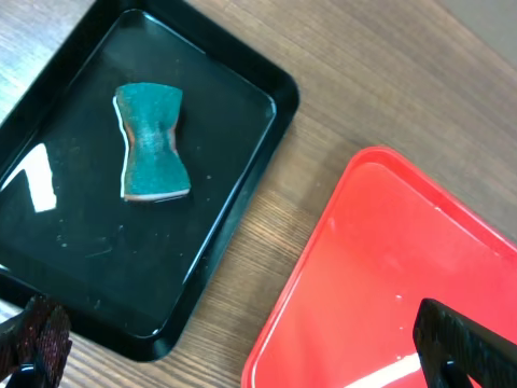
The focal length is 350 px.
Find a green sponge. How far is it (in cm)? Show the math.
Location: (155, 179)
Edge pixels: (146, 83), (156, 199)
Size in pixels = sqrt((156 - 146)**2 + (199 - 83)**2) = 116 px
True size ~ 9.5 cm
Depth = focal length * true size / size in pixels = 350 * 9.5 / 116 = 28.7 cm
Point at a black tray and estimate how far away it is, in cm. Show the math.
Location: (122, 257)
Edge pixels: (12, 110), (233, 229)
Size in pixels = sqrt((233 - 12)**2 + (229 - 110)**2) = 251 px
True size ~ 19.8 cm
Depth = focal length * true size / size in pixels = 350 * 19.8 / 251 = 27.6 cm
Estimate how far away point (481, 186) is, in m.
0.426
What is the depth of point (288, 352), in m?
0.327
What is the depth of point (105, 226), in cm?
29.3
